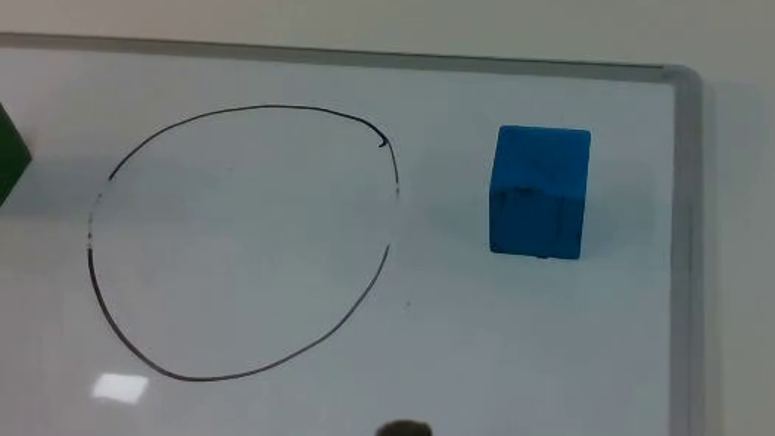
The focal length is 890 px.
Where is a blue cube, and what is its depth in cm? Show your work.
Pixel: (541, 190)
Edge pixels: (533, 256), (543, 126)
Apparent size = √((543 − 533)² + (256 − 126)²) = 130 px
Real size ≈ 6.9 cm
Depth = focal length × real size / apparent size = 890 × 6.9 / 130 = 47.2 cm
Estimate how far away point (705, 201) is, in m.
0.505
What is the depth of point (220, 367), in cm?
44.6
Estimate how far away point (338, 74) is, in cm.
59.4
